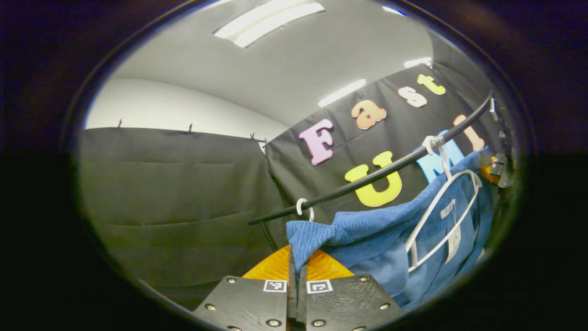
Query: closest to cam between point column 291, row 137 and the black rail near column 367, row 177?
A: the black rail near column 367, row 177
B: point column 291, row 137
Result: A: the black rail near column 367, row 177
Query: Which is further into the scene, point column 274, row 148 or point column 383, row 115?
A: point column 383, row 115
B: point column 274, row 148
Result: B: point column 274, row 148
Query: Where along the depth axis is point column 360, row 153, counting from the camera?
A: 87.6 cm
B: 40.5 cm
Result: A: 87.6 cm
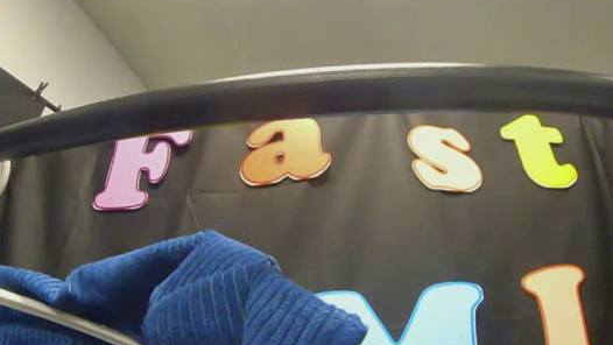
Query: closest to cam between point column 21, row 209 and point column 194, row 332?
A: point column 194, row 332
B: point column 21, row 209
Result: A: point column 194, row 332
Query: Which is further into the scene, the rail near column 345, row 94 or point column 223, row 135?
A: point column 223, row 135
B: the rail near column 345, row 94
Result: A: point column 223, row 135
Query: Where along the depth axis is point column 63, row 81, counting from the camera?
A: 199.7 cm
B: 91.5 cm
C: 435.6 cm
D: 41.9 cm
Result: A: 199.7 cm
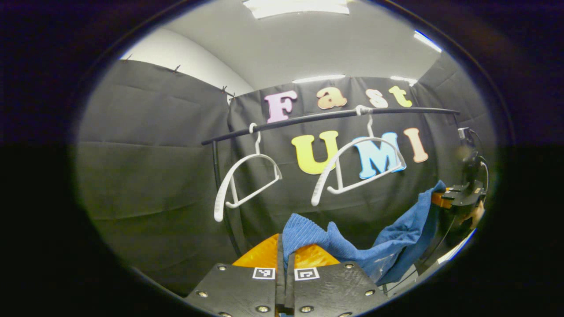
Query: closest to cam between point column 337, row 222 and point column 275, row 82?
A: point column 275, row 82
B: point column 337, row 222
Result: B: point column 337, row 222
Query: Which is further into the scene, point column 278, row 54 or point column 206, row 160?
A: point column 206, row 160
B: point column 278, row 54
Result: B: point column 278, row 54
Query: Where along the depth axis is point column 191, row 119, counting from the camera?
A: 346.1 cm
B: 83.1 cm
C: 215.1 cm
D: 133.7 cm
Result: B: 83.1 cm
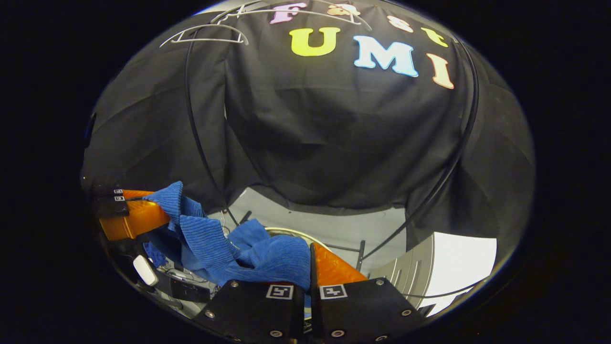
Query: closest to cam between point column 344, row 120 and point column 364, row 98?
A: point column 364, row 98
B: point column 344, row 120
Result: A: point column 364, row 98
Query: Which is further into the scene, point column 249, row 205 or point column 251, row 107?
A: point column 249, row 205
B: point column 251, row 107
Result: A: point column 249, row 205
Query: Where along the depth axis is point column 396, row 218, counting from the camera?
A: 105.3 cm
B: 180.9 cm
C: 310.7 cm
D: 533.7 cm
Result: A: 105.3 cm
